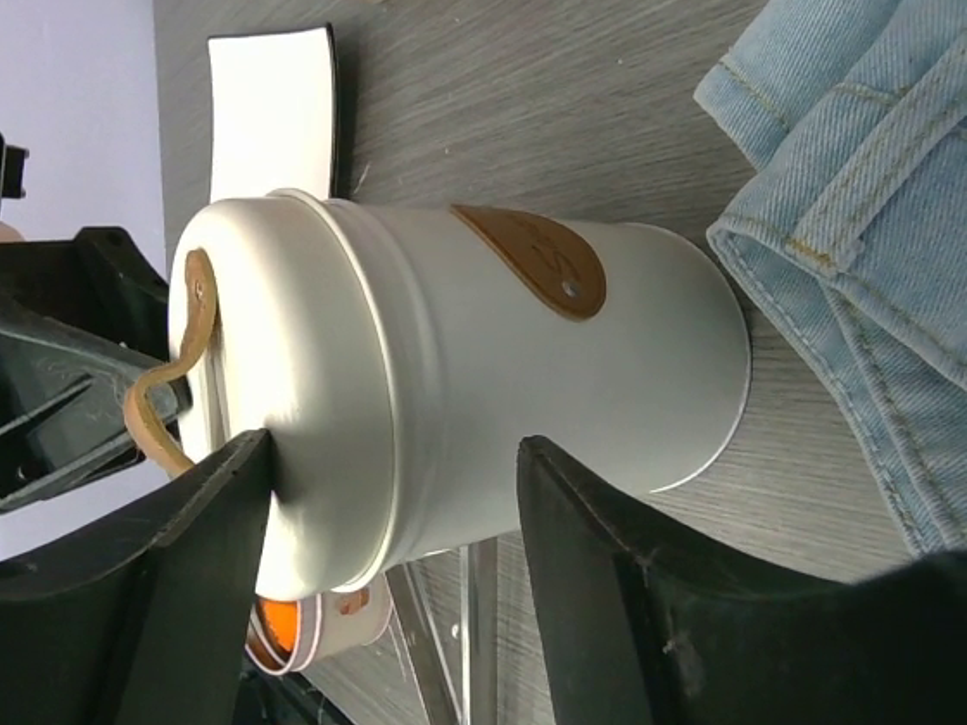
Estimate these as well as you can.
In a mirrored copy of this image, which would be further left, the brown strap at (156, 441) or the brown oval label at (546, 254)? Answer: The brown oval label.
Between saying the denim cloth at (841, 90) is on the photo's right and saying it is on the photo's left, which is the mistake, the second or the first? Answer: The second.
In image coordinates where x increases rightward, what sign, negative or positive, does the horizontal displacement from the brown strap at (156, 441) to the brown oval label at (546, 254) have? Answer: Positive.
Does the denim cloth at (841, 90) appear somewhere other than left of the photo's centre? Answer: Yes.
